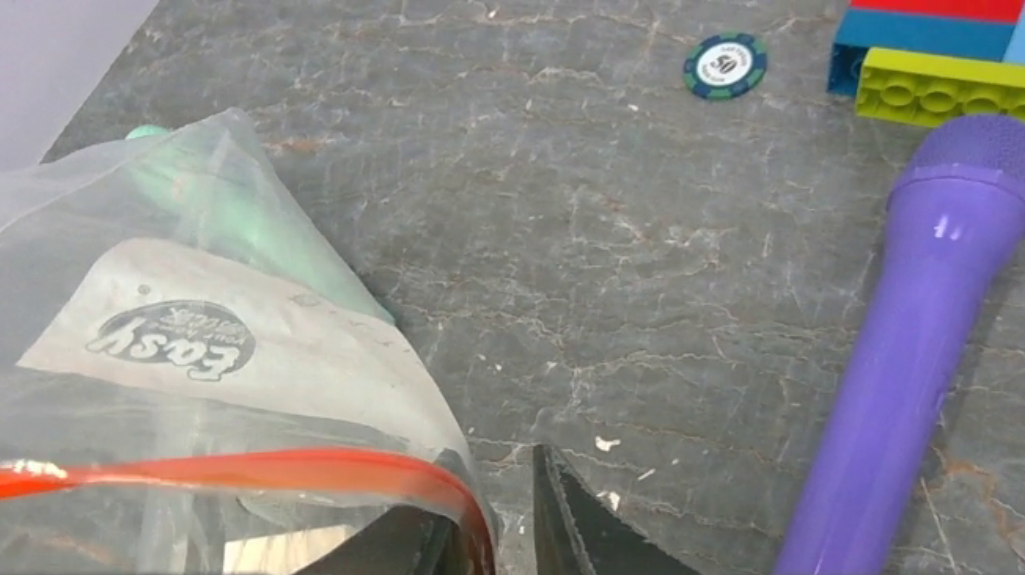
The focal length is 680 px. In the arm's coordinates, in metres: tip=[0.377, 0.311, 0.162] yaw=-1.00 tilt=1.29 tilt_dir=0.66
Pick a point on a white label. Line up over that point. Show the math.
White label: at (727, 62)
Spot straight below the gripper: (618, 551)
Offset right in the image ≈ 0.072 m
Offset up in the image ≈ 0.234 m
Image right, in the arm's axes = (cos(yaw), sin(yaw)) = (cos(-1.00), sin(-1.00)) = (0.540, -0.841)
Image up, in the arm's axes = (-sin(yaw), cos(yaw)) = (0.841, 0.540)
Move = offset right · image right + offset up · image up = 0.072 · (0.540, -0.841) + 0.234 · (0.841, 0.540) = (0.236, 0.066) m
Goal = tip + move = (0.377, 0.311) + (0.236, 0.066) = (0.613, 0.377) m
Distance to move = √(0.236² + 0.066²) = 0.245 m
Already lined up (within 0.02 m)? 0.245 ≥ 0.02, so no
